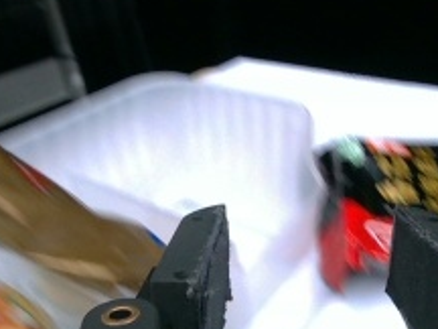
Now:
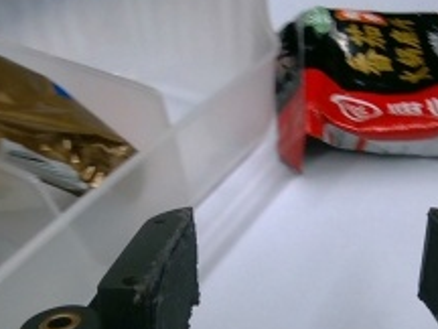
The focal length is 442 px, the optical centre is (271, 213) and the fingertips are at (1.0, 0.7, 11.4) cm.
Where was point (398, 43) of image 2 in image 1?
[421, 173]
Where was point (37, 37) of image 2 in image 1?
[117, 173]
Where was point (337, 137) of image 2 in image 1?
[372, 264]
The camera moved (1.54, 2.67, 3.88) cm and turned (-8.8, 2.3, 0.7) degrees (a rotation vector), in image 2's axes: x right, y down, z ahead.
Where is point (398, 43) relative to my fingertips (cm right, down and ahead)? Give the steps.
Match in image 1: (421, 173)
Lens distortion: small
Corrected for the turn = (421, 173) rotated by (8.8, -2.3, -0.7) degrees = (404, 102)
Parallax in y = 102 - 43 = 59 px
Pixels from centre = 102 - 213 = -111 px
Depth = (focal length × move down - pixels from centre × move ahead) / parallax = (442 × 2.67 - (-111) × 3.88) / 59 = (1180.14 - (-430.68)) / 59 = 1610.82 / 59 = 27.3 cm
Right of the camera = (x - centre x) × depth / focal length = (398 - 271) × 27.3 / 442 = 7.8 cm
Down from the camera = (y - centre y) × depth / focal length = (43 - 213) × 27.3 / 442 = -10.5 cm
From the fingertips = (right, down, depth) - fingertips = (7.8, -10.5, 27.3) - (1.0, 0.7, 11.4) = (6.8, -11.2, 15.9) cm
Is that point where the fingertips would close? no
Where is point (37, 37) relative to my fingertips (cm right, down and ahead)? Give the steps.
Match in image 1: (117, 173)
Lens distortion: small
Corrected for the turn = (117, 173) rotated by (8.8, -2.3, -0.7) degrees = (92, 104)
Parallax in y = 104 - 37 = 67 px
Pixels from centre = 104 - 213 = -109 px
Depth = (focal length × move down - pixels from centre × move ahead) / parallax = (442 × 2.67 - (-109) × 3.88) / 67 = (1180.14 - (-422.92)) / 67 = 1603.06 / 67 = 23.9 cm
Right of the camera ≈ -12.8 cm
Down from the camera ≈ -9.6 cm
From the fingertips = (right, down, depth) - fingertips = (-12.8, -9.6, 23.9) - (1.0, 0.7, 11.4) = (-13.8, -10.3, 12.5) cm
Is that point where the fingertips would close? no
